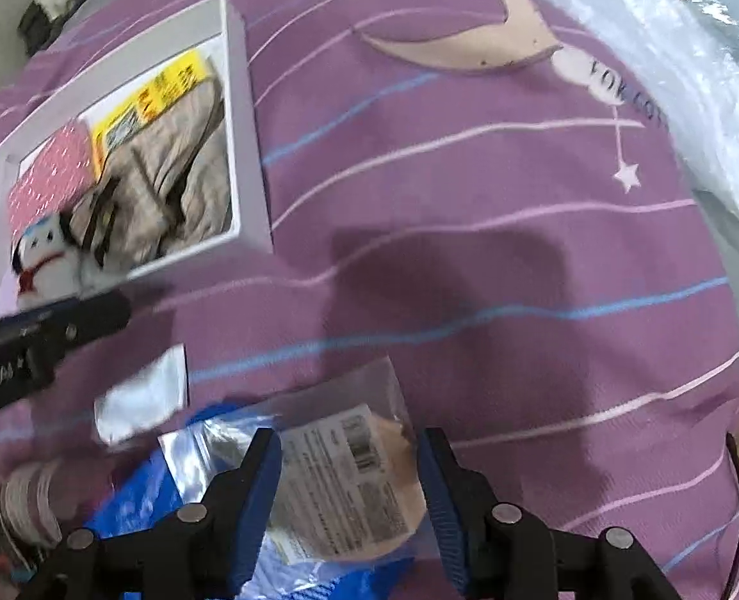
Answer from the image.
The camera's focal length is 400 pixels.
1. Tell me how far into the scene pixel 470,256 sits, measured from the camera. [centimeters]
Pixel 470,256 sits about 14.4 cm away.
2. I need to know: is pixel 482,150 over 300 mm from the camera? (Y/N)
N.
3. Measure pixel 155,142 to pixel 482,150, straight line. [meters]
Best guess: 0.158 m.
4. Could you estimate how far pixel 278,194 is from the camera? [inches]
About 7.8 in.
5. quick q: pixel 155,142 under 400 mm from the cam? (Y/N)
Y.
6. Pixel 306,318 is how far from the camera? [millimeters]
About 156 mm from the camera.
